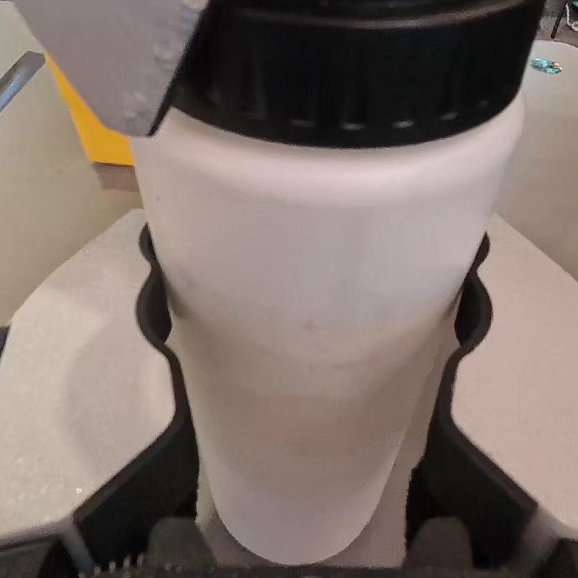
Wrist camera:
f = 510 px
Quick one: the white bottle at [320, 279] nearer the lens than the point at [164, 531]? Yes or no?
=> No.
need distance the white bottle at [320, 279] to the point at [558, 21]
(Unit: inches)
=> Estimated: 118.1 inches.
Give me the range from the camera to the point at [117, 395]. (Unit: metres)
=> About 0.079 metres from the camera.
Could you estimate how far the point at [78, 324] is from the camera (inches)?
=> Depth: 3.6 inches.
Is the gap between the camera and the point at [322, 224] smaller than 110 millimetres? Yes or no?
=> Yes.
